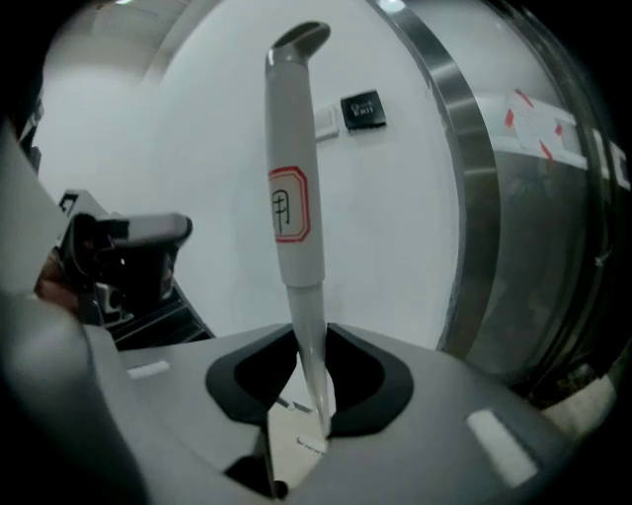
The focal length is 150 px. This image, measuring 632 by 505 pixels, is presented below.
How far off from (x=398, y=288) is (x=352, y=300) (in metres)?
0.115

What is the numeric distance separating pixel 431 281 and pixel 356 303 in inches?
6.93

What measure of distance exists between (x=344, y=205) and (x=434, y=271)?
235mm

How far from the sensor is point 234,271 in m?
0.539

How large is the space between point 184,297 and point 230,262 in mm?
874

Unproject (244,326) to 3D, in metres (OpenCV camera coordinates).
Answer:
(-0.339, 0.353, 0.614)

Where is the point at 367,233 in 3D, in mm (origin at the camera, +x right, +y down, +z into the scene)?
(107, -39, 302)

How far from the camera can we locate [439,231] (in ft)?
0.771

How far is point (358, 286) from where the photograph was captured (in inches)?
13.31

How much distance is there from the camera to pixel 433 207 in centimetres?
23.2

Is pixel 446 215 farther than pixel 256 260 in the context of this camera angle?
No

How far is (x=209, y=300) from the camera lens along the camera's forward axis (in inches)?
28.37

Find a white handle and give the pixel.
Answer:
[290,197]

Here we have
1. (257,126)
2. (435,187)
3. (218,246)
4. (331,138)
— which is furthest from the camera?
(218,246)

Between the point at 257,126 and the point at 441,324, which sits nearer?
the point at 441,324

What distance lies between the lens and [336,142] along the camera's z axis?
0.283 m

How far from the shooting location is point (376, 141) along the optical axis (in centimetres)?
24.7

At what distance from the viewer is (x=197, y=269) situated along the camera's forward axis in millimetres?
697
